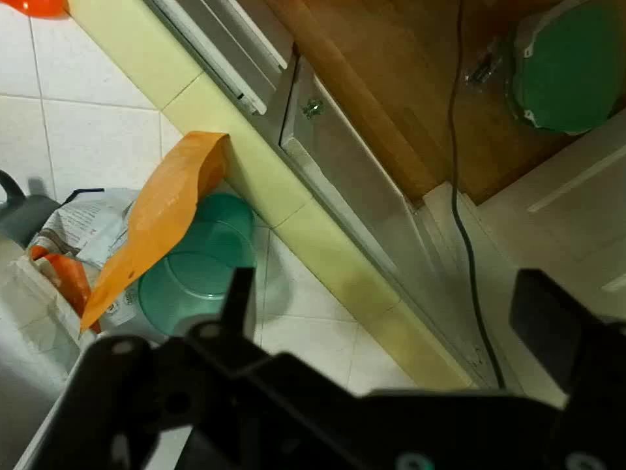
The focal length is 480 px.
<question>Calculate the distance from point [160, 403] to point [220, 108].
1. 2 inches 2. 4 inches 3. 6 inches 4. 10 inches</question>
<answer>4</answer>
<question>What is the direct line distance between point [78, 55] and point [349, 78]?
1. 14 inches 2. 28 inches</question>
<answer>2</answer>
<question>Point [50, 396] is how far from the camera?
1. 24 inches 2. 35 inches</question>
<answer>1</answer>
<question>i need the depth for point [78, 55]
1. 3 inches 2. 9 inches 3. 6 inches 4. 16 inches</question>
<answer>4</answer>
